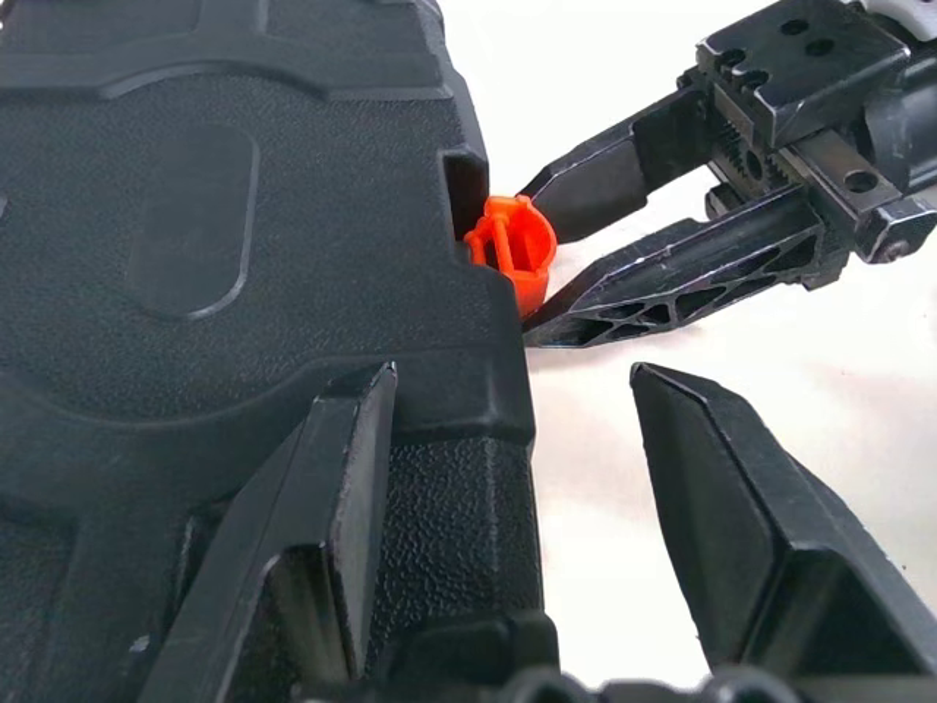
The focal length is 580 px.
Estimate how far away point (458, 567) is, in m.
0.095
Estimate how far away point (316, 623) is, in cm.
6.4
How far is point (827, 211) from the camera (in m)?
0.123
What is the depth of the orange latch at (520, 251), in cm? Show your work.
Actual span ≈ 2.4 cm
Edges: (484, 212), (548, 281)
Span in pixels = √((548 − 484)² + (281 − 212)²) = 94 px
Depth = focal length × actual span / span in pixels = 580 × 2.4 / 94 = 14.8 cm
